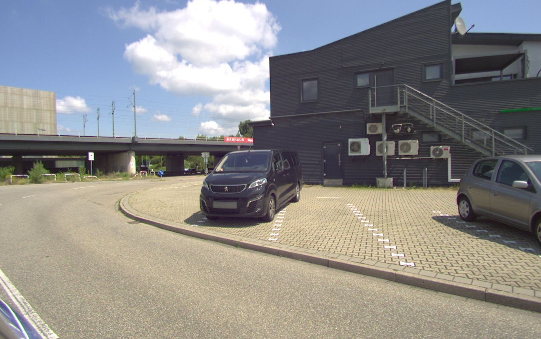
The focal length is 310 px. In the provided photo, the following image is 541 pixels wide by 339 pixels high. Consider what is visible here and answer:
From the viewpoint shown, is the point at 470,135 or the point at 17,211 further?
the point at 470,135

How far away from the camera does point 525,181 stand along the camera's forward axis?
18.1 ft

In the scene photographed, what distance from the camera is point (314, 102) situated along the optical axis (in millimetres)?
17023

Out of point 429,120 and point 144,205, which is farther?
point 429,120

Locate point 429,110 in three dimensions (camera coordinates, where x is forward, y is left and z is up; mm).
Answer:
(15123, -7728, 2759)

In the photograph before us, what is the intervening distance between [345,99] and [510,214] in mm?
11360

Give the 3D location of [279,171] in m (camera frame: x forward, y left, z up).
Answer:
(8.43, -0.23, -0.05)

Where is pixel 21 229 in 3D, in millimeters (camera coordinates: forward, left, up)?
(7606, 6389, -1493)

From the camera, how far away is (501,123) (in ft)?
46.8

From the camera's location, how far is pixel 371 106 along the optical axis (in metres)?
14.7

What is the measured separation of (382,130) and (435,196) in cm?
496

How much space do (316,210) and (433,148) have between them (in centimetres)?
879

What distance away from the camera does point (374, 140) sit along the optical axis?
16.0 m

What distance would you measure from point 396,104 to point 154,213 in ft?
41.3

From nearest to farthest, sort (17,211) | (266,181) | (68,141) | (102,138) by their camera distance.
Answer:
(266,181) → (17,211) → (68,141) → (102,138)

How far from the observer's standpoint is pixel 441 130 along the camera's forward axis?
579 inches

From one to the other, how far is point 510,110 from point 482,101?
3.81 ft

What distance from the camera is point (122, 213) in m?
10.5

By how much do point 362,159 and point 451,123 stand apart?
4.32 m

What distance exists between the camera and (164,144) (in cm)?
5736

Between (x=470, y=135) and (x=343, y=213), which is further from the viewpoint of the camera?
(x=470, y=135)

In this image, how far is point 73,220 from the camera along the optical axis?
8993mm

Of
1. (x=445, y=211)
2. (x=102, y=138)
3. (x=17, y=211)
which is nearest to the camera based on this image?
(x=445, y=211)
